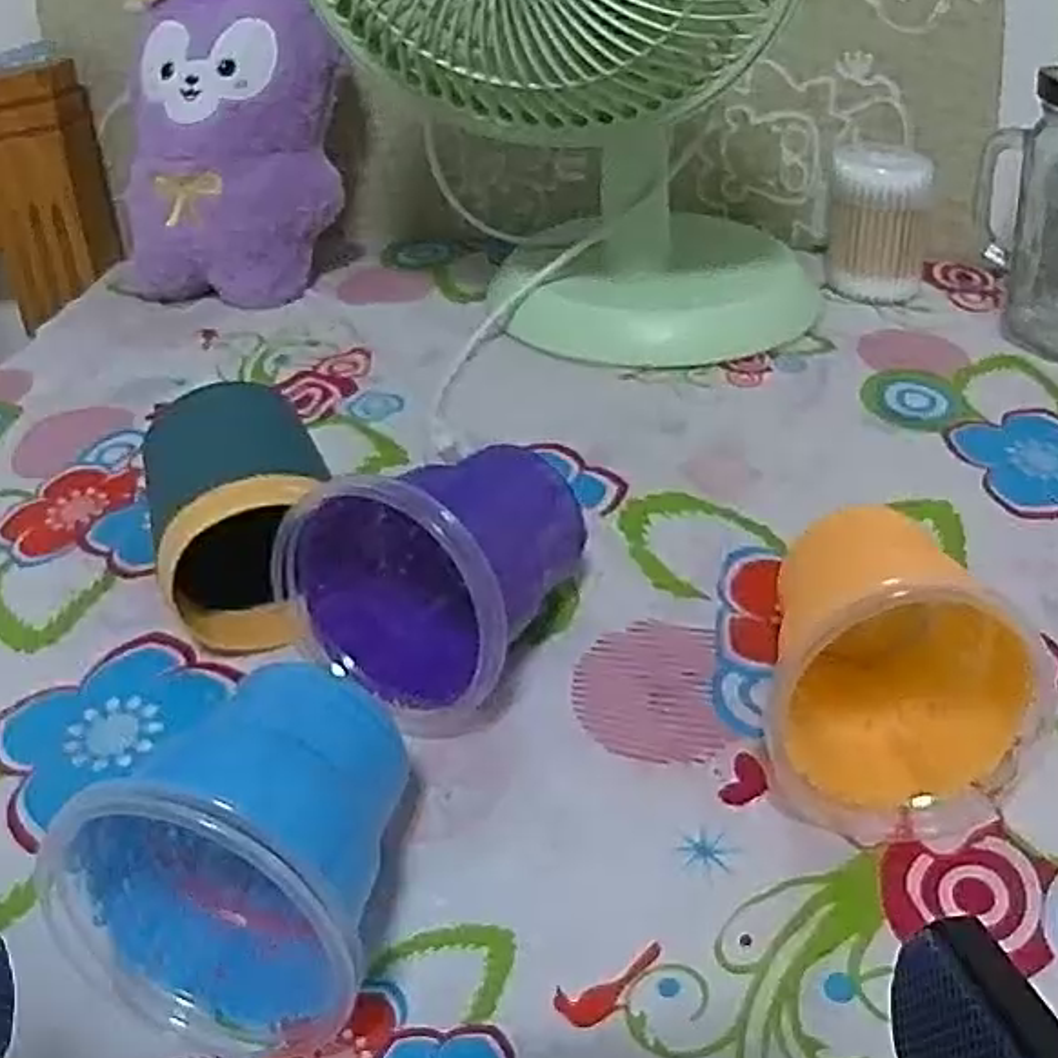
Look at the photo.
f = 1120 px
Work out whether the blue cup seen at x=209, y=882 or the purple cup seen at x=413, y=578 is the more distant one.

purple cup

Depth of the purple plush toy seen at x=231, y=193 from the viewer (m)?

0.577

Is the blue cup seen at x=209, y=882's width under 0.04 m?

No.

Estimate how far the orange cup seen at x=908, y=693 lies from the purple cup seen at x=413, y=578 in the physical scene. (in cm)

16.6

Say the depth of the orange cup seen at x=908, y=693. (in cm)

32.0

